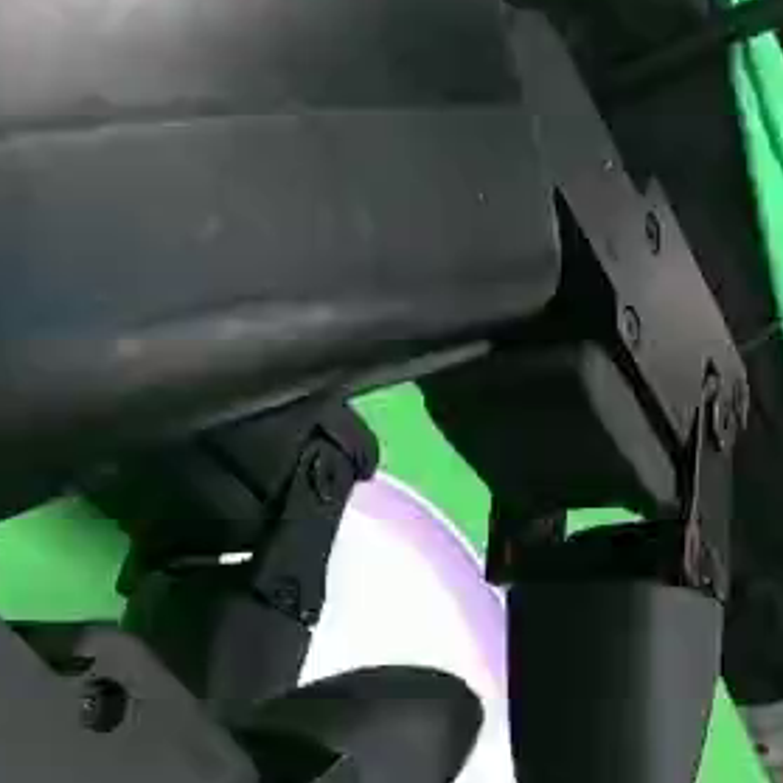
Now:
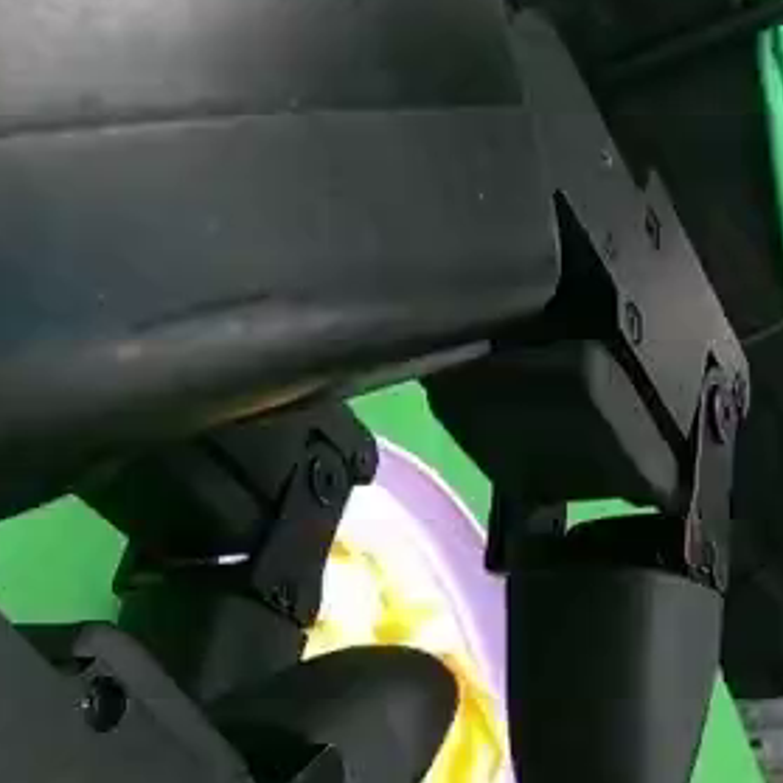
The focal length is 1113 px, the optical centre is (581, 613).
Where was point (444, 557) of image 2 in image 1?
[451, 606]
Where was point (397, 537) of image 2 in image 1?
[403, 592]
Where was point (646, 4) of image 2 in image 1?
[615, 21]
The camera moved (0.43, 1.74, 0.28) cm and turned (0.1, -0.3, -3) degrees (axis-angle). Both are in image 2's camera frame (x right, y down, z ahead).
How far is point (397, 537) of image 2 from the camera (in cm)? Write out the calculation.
Same point in image 1: (403, 592)
Lens distortion: small
With the camera's turn undone = (403, 592) rotated by (-0.1, 0.3, 3) degrees = (410, 585)
Parallax in y = 585 - 537 = 48 px
Pixels from centre = 585 - 613 = -28 px
Depth = (focal length · move down - pixels from centre · move ahead) / parallax = (1113 · 1.74 - (-28) · 0.28) / 48 = (1936.62 - (-7.84)) / 48 = 1944.46 / 48 = 40.5 cm
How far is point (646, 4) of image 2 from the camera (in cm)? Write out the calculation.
Same point in image 1: (615, 21)
Lens distortion: too large to triangulate
Estimated depth ≈ 88.7 cm
